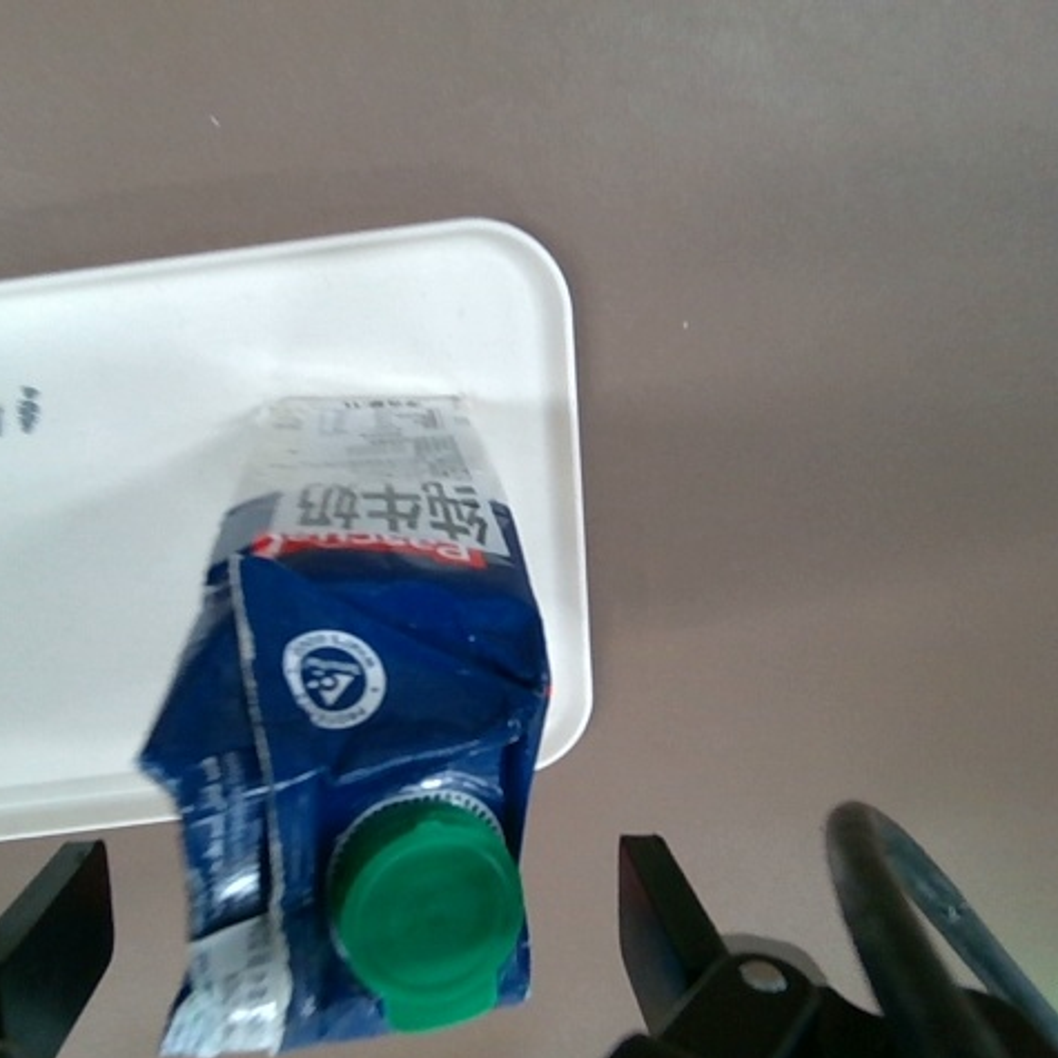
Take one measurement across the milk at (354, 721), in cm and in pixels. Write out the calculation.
True size ≈ 6.6 cm
Edges: (148, 737), (545, 707)
Size in the image = √((545 − 148)² + (737 − 707)²) = 398 px
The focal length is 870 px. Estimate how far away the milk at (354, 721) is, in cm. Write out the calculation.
Distance from the camera = focal length × true size / size in the image = 870 × 6.6 / 398 = 14.4 cm
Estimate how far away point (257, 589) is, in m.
0.15
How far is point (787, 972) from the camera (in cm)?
10.3
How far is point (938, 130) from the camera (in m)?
0.28
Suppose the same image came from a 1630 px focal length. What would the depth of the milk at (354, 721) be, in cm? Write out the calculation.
Distance from the camera = focal length × true size / size in the image = 1630 × 6.6 / 398 = 27.0 cm
